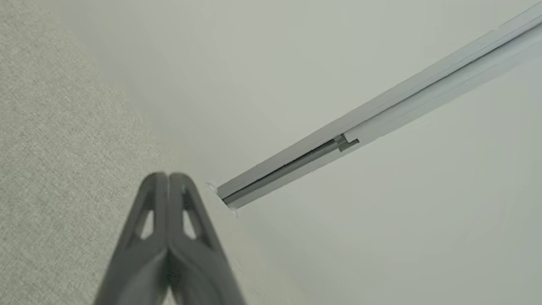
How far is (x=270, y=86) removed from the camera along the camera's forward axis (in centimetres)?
71.7

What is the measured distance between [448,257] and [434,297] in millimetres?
107

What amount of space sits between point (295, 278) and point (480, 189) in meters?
0.386

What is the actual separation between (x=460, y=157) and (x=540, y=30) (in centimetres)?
22.4

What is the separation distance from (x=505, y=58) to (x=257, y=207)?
47.1 cm

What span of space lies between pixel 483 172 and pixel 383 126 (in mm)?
196

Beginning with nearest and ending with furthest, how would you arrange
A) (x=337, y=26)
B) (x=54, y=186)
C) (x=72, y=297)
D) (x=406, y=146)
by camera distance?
1. (x=72, y=297)
2. (x=54, y=186)
3. (x=337, y=26)
4. (x=406, y=146)

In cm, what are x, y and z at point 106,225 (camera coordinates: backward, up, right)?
(-25.7, -4.9, -10.8)

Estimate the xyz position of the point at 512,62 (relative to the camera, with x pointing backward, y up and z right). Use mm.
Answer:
(-713, 138, 364)

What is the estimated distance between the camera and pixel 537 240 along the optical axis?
0.870 m

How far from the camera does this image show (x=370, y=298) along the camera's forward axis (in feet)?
3.067

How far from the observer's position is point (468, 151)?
782 mm

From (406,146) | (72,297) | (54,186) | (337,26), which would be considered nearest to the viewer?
(72,297)

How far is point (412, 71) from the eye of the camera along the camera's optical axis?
0.714 metres

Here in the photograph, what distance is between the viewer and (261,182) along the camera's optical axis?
0.813 metres

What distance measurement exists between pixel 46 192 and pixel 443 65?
2.130ft

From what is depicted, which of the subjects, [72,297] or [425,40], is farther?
[425,40]

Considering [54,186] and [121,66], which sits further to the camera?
[121,66]

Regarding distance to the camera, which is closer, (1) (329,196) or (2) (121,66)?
(2) (121,66)

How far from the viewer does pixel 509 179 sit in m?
0.809

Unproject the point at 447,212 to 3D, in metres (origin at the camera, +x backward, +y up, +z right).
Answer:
(-0.839, -0.112, 0.320)

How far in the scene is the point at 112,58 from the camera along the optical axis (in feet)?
2.236

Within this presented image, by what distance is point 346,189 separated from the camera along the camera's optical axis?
81.3 cm
